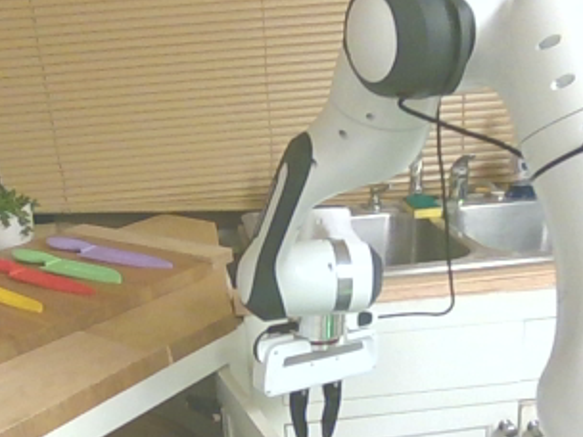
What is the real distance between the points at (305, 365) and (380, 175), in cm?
35.1
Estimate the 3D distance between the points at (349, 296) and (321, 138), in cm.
21.9
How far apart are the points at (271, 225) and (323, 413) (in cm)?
38.0
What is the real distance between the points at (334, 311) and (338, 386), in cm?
19.9
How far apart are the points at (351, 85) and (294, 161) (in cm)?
10.7
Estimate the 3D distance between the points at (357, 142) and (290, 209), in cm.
11.0
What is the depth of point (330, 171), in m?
0.787
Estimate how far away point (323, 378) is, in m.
1.081
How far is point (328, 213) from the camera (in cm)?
98.8
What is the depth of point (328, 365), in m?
1.080
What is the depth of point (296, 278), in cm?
90.4
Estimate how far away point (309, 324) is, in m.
1.030
